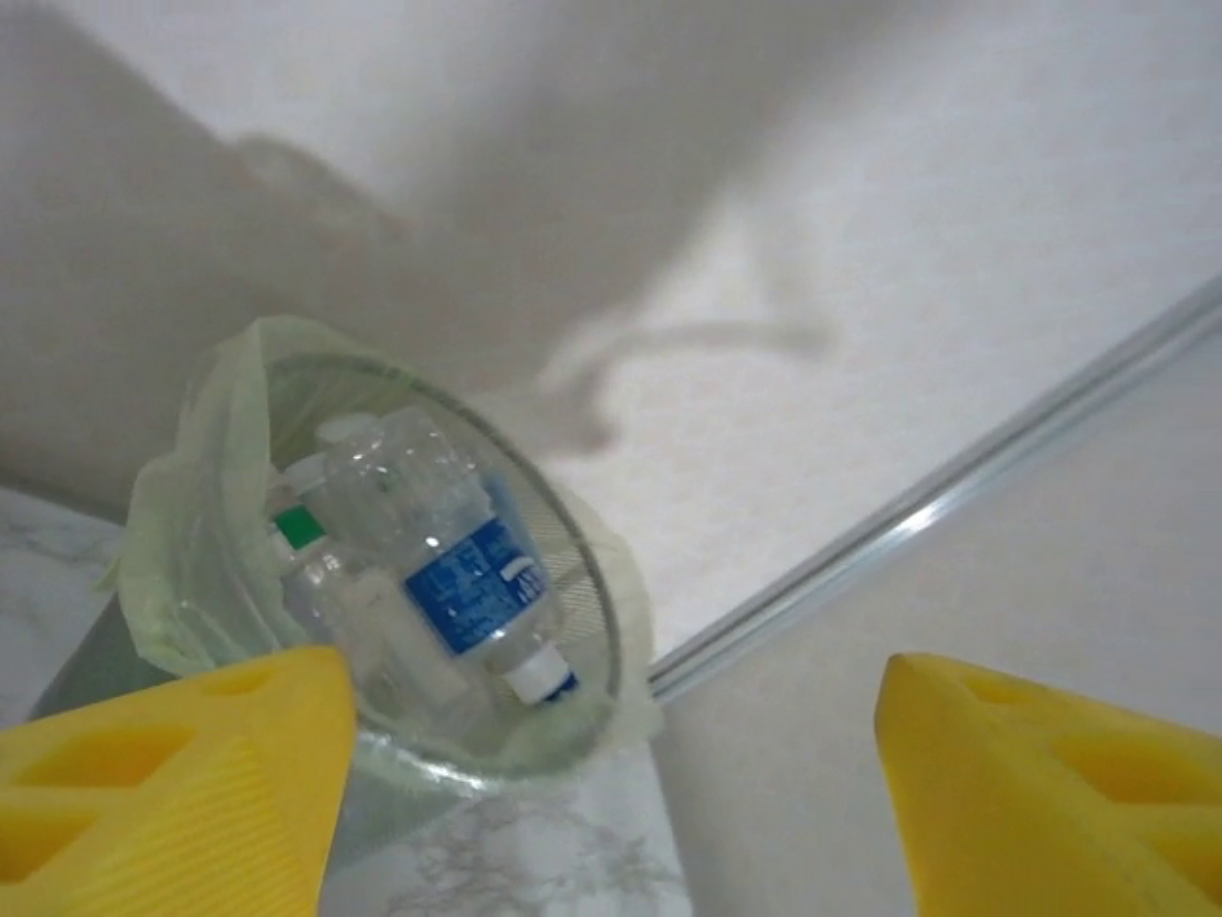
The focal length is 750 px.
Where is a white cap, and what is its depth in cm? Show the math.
Pixel: (545, 677)
Edges: (518, 697), (565, 661)
Size in pixels = √((565 - 518)² + (697 - 661)²) = 59 px
True size ≈ 3.0 cm
Distance = focal length × true size / size in pixels = 750 × 3.0 / 59 = 38.1 cm
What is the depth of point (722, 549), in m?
0.839
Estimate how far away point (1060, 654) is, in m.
0.708
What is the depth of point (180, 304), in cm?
48.8
